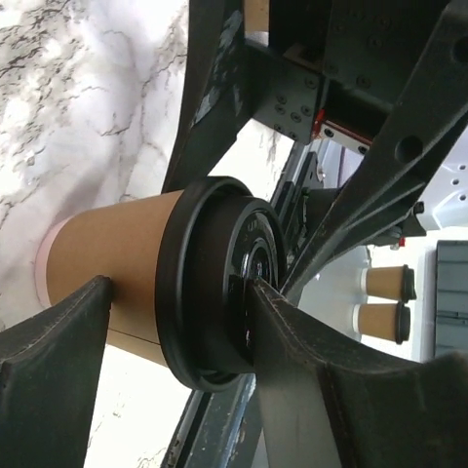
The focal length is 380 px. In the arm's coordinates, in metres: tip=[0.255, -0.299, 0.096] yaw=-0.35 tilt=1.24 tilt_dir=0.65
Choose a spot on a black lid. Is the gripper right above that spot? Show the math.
Black lid: pixel (207, 293)
Where the gripper would land: (178, 286)
Offset right in the image ≈ -0.012 m, after correcting for the viewing angle (in raw pixels, the point is right of the landing spot)
Offset up in the image ≈ -0.001 m
Image right, in the arm's axes = (cos(yaw), sin(yaw)) = (cos(-0.35), sin(-0.35)) = (0.939, -0.343)
Image up, in the arm's axes = (-sin(yaw), cos(yaw)) = (0.343, 0.939)
Move = offset right × image right + offset up × image up = -0.012 × (0.939, -0.343) + (-0.001) × (0.343, 0.939) = (-0.012, 0.003) m
Target = tip + move = (0.255, -0.299) + (-0.012, 0.003) = (0.243, -0.296) m
Distance to move = √((-0.012)² + 0.003²) = 0.012 m
Lined up (within 0.02 m)? 0.012 < 0.02, so yes
